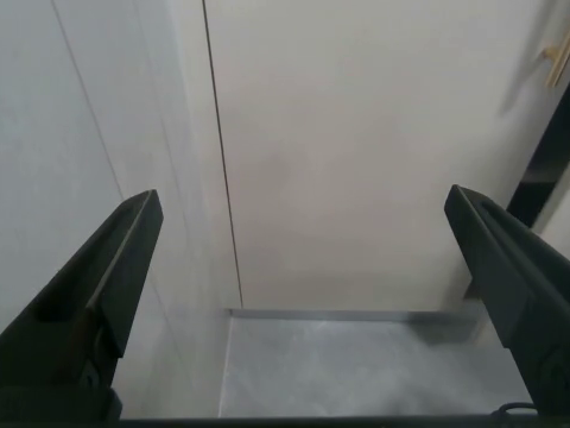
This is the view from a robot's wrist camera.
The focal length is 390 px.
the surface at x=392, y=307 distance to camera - 0.742 m
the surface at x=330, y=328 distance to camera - 0.811 m
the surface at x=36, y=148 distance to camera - 0.197 m
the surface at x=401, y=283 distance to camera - 0.691 m
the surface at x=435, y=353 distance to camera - 0.777 m
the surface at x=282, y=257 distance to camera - 0.638 m
